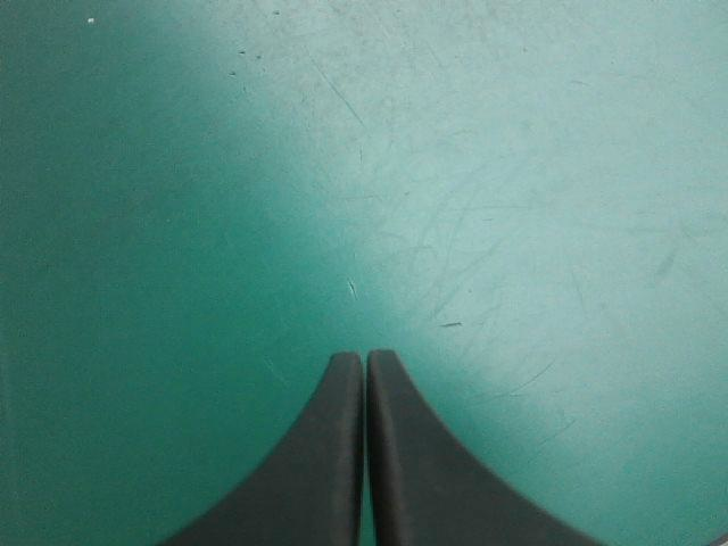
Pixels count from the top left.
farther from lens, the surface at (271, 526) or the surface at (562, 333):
surface at (562, 333)
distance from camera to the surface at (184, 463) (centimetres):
27.1
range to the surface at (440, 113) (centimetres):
29.4
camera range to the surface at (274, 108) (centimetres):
30.9
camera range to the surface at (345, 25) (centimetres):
31.4
